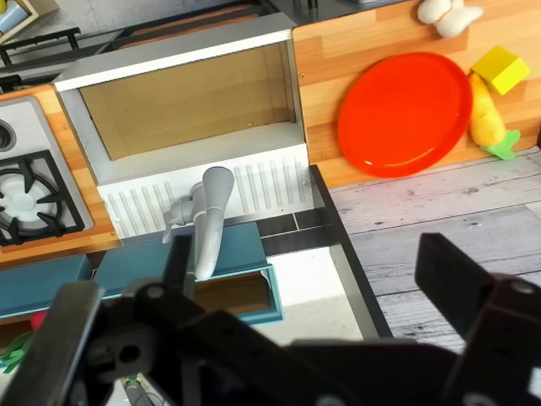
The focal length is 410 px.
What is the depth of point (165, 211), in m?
0.692
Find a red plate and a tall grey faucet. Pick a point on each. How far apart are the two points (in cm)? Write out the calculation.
Red plate: pixel (407, 115), depth ≈ 58.9 cm
Tall grey faucet: pixel (213, 217), depth ≈ 59.6 cm
Difference across the image ≈ 31.3 cm
Depth difference = 59.6 - 58.9 = 0.7 cm
Straight-line distance = √(difference across the image² + depth difference²) = √(31.3² + 0.7²) = 31.3 cm
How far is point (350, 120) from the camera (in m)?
0.592
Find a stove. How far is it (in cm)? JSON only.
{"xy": [21, 120], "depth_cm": 61.4}
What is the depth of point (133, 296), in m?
0.111
